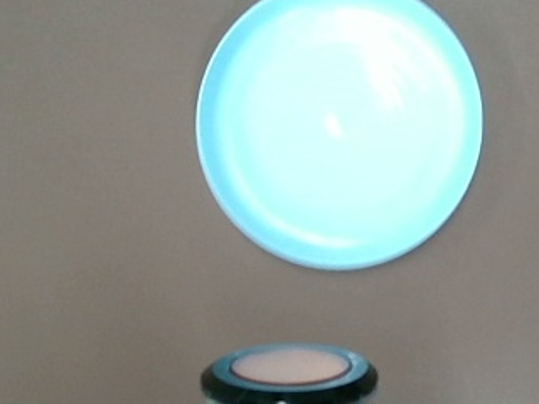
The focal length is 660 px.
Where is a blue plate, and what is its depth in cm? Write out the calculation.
Pixel: (339, 123)
Edge pixels: (196, 123), (482, 123)
Apparent size = 482 - 196 = 286 px
True size ≈ 18.6 cm
Distance = focal length · true size / apparent size = 660 · 18.6 / 286 = 42.9 cm
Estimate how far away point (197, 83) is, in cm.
44.2
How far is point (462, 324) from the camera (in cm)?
45.3
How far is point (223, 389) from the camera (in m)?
0.123
